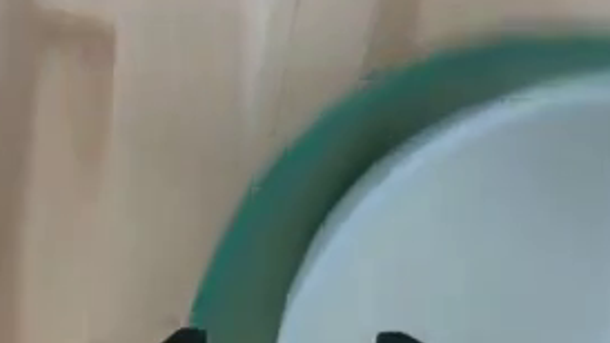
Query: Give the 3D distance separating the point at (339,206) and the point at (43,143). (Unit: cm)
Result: 9.3
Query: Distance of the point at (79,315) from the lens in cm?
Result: 22.7
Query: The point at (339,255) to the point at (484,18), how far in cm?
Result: 8.4
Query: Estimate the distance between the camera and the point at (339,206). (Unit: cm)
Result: 22.7
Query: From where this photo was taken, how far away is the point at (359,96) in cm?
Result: 22.8
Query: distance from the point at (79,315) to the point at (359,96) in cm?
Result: 11.4
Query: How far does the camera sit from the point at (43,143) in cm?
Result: 21.5
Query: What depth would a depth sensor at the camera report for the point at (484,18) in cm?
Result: 23.1
